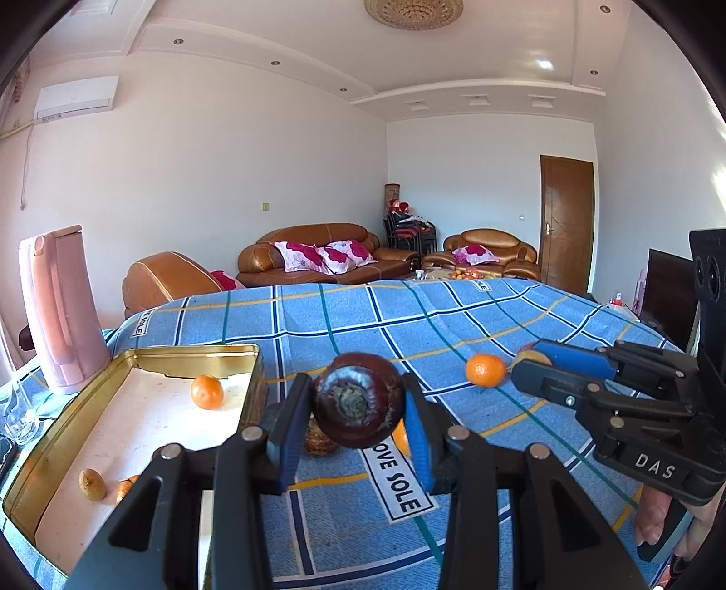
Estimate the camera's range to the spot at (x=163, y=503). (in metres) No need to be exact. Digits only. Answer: 0.04
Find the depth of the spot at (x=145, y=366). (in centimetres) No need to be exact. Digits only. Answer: 28
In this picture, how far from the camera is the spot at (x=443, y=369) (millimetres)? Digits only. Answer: 325
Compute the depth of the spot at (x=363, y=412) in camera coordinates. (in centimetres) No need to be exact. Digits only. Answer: 10
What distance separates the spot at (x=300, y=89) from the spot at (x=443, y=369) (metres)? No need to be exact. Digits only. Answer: 3.71
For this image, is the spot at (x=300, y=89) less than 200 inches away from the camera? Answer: yes
